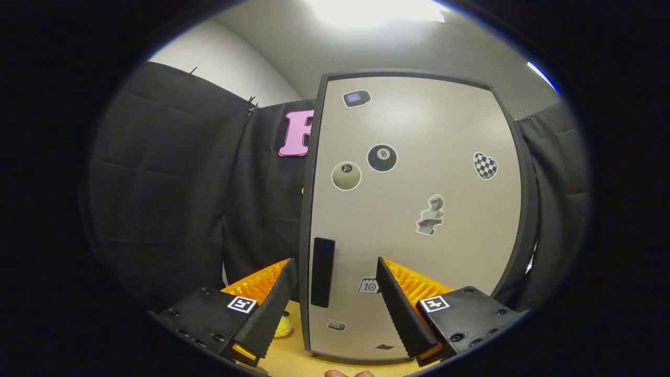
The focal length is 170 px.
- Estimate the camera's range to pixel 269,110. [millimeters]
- 1072 mm
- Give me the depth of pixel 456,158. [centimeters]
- 20.4 cm
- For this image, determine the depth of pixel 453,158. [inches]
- 8.1 in
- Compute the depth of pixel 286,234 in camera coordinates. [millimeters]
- 876 mm
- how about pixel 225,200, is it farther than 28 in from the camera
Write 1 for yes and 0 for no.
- 1
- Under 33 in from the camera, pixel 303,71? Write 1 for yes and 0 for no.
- 0
